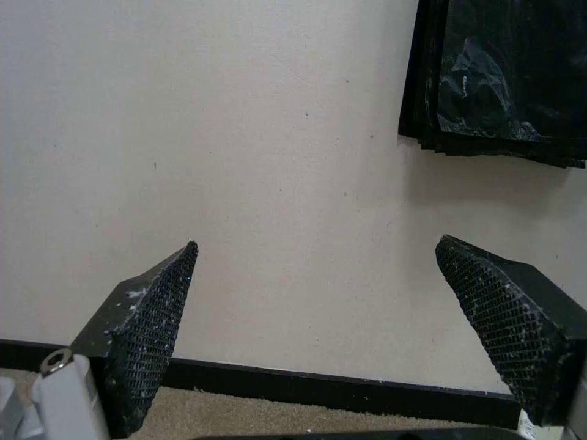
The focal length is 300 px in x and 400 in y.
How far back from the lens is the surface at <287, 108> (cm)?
49.4 centimetres
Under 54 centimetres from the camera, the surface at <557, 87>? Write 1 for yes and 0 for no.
1
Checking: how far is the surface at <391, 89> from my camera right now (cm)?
46.4 centimetres
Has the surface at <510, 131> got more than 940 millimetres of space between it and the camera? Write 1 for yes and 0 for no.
0
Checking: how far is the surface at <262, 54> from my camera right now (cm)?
47.6 centimetres
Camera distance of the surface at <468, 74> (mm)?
375 millimetres
